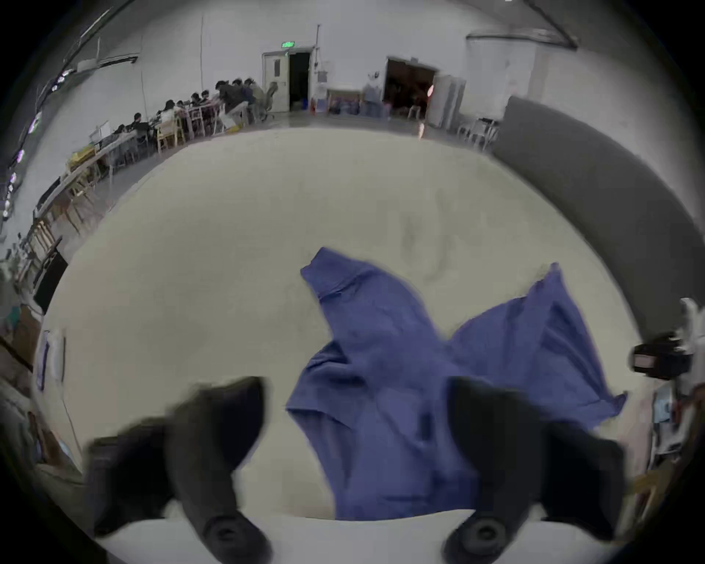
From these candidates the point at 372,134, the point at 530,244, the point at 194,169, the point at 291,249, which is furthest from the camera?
the point at 372,134

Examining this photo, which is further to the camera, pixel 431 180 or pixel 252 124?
pixel 252 124

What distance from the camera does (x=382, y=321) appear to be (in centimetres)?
22.8

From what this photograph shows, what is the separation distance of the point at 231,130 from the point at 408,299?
478.3 cm

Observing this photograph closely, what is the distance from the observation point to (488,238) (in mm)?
371

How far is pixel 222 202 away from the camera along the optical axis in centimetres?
37.5

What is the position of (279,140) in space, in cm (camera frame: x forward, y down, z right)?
(69.5, -58.2, -29.9)

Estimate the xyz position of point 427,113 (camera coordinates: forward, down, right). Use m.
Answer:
(5.046, -5.497, 2.423)

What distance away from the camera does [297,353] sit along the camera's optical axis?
0.203m

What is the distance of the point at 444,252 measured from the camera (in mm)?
325

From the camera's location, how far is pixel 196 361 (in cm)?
17.9

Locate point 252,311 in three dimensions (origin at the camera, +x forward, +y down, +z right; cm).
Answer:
(22.7, 3.4, -11.9)

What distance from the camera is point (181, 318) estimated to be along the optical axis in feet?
0.679

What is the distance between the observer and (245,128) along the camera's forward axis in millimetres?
3203

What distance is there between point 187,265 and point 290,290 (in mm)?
186

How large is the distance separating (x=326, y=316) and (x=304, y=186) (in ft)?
1.072

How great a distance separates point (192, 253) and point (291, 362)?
25.3 cm

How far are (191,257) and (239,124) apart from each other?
468.6cm

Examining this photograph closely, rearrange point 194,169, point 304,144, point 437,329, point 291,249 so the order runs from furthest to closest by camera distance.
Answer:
point 304,144
point 194,169
point 291,249
point 437,329

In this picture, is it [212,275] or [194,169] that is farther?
[194,169]

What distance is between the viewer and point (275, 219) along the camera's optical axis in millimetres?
342

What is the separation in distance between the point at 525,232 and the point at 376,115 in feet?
19.669

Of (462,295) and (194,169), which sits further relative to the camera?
(194,169)
